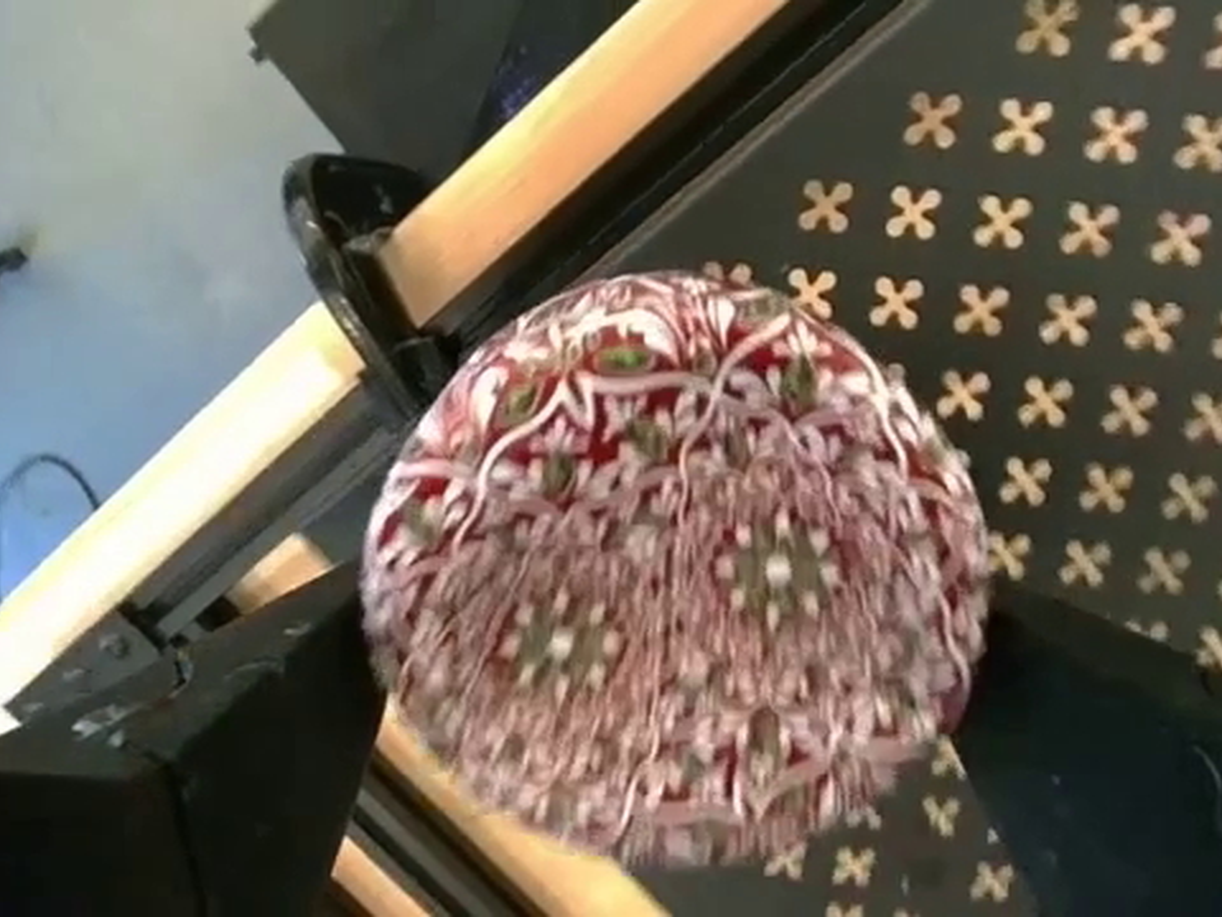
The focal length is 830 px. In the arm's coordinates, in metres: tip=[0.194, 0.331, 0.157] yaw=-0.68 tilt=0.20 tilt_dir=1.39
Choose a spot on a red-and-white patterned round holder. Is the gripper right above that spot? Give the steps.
Red-and-white patterned round holder: pixel (678, 556)
Going straight down, the gripper lands at: (662, 609)
Error right in the picture ≈ 0.002 m
Error up in the picture ≈ 0.013 m
Picture right, in the arm's axes = (cos(yaw), sin(yaw)) = (cos(-0.68), sin(-0.68)) = (0.778, -0.629)
Picture up, in the arm's axes = (-sin(yaw), cos(yaw)) = (0.629, 0.778)
Move = error right × picture right + error up × picture up = 0.002 × (0.778, -0.629) + 0.013 × (0.629, 0.778) = (0.010, 0.009) m
New position = tip + move = (0.194, 0.331) + (0.010, 0.009) = (0.204, 0.340) m
Length of the move = √(0.010² + 0.009²) = 0.013 m
Lined up (within 0.02 m)? 0.013 < 0.02, so yes
